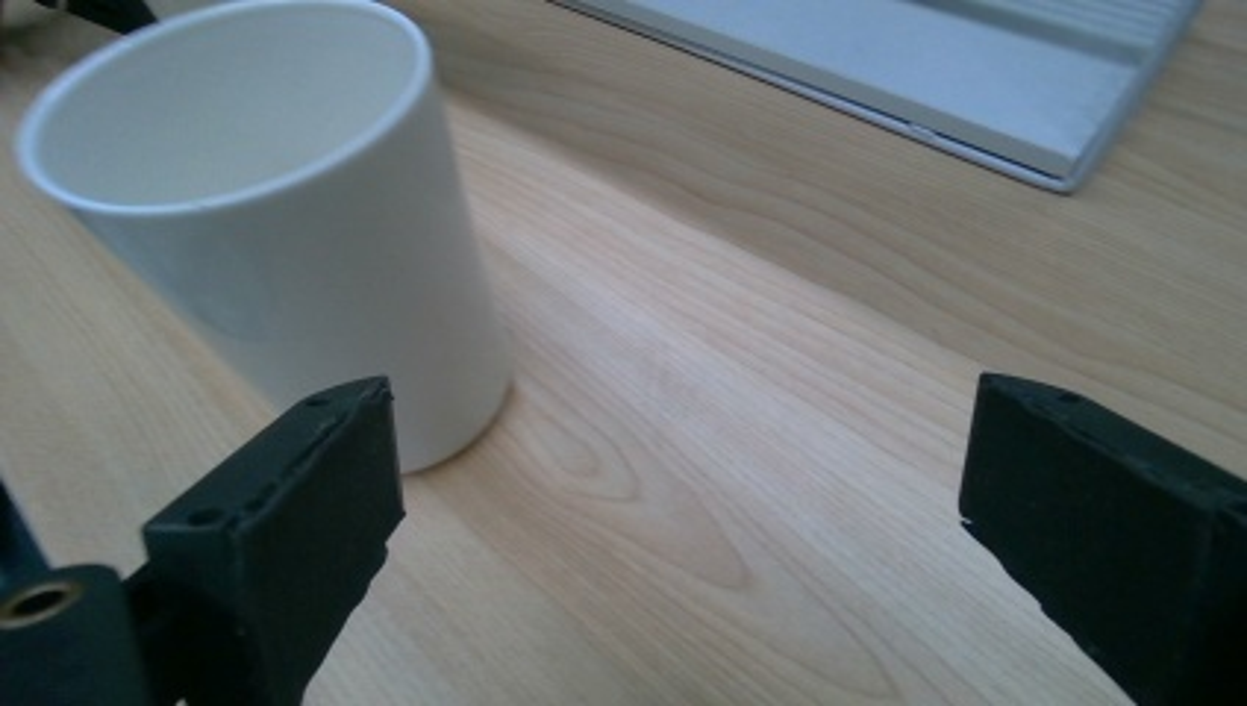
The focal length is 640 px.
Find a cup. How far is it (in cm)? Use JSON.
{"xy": [236, 139], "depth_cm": 14.8}
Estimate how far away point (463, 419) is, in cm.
17.5
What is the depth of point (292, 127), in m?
0.152
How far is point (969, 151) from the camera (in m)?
0.250
